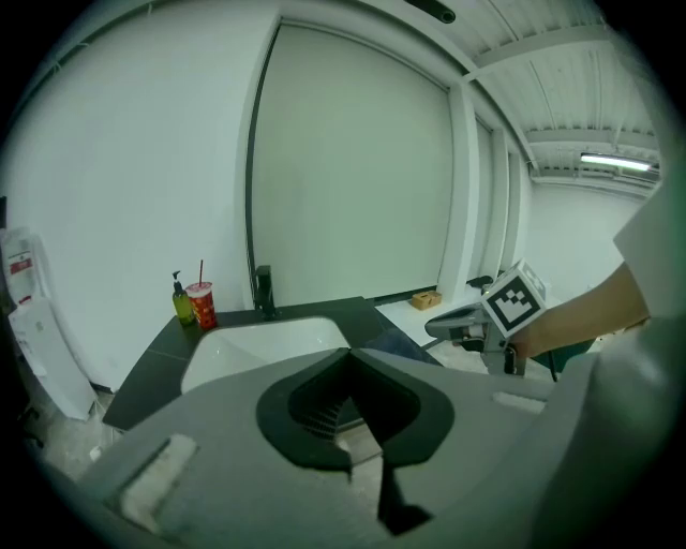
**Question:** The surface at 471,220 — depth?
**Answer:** Close to 1089 millimeters.

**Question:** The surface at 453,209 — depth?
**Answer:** Close to 1150 millimeters.

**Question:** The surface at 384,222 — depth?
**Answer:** Close to 1011 millimeters.

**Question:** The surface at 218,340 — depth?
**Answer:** Close to 407 millimeters.

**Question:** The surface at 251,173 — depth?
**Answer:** Close to 680 millimeters.

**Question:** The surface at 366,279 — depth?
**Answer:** Close to 1093 millimeters.

